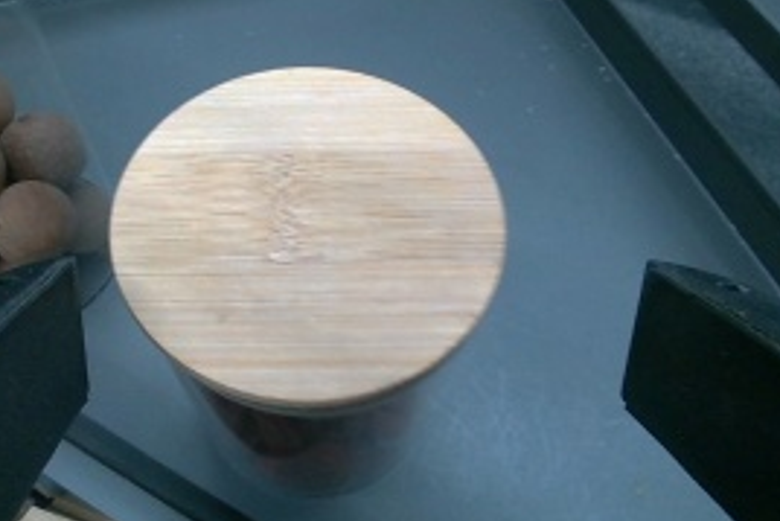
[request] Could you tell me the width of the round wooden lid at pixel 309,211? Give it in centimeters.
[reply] 6.5 cm
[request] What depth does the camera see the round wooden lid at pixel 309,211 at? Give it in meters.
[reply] 0.109 m
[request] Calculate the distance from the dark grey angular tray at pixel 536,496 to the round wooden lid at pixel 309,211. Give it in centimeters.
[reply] 10.9 cm
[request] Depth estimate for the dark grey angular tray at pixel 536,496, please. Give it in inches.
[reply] 6.5 in
